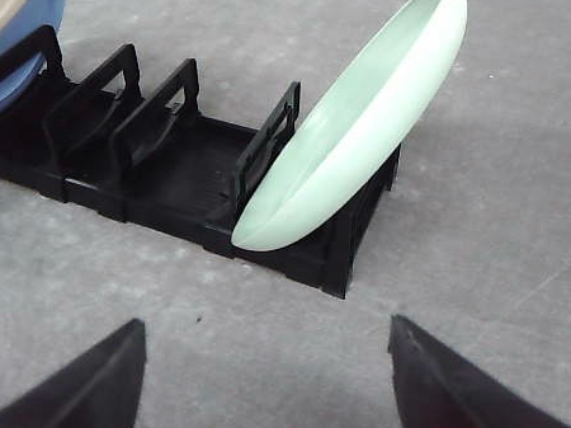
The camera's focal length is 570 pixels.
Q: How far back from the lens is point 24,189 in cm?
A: Roughly 43.8 cm
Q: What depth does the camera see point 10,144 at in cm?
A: Roughly 44.8 cm
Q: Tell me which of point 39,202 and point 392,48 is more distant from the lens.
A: Point 39,202
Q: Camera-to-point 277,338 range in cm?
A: Roughly 35.0 cm
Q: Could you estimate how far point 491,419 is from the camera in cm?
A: Roughly 8.4 cm
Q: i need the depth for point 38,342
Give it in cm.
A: Roughly 34.8 cm
